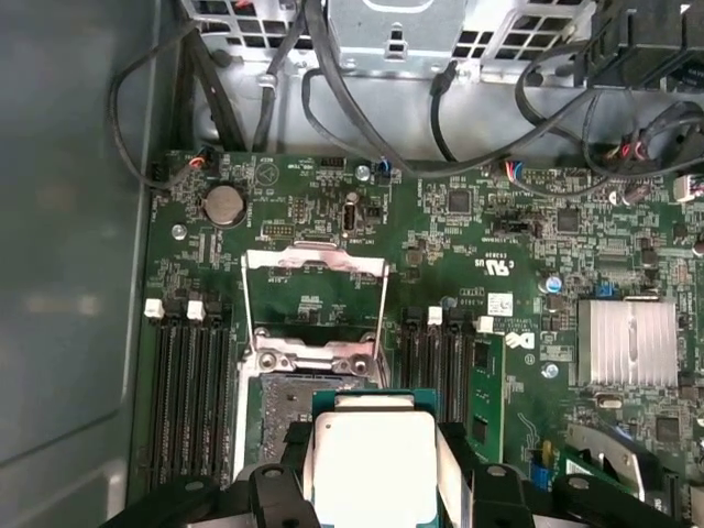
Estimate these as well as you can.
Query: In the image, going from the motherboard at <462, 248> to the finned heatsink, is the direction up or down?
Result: down
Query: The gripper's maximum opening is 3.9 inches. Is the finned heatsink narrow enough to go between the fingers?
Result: Yes.
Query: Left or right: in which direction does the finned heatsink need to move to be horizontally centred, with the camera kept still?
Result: left
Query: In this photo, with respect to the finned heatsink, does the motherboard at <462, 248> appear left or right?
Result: left
